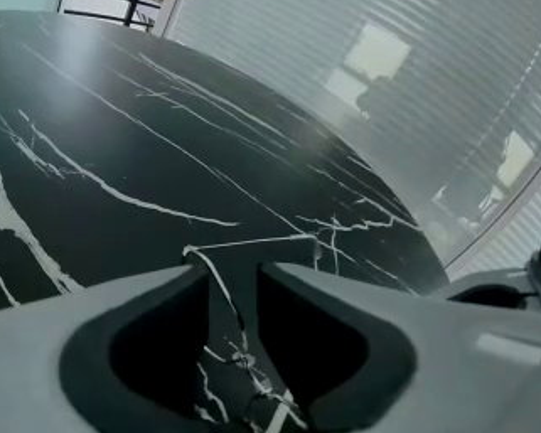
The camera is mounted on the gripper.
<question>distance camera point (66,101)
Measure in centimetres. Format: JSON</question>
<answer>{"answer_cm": 17}</answer>
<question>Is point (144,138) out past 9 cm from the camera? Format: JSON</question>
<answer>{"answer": true}</answer>
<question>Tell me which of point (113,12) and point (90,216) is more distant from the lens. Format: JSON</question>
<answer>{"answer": "point (113,12)"}</answer>
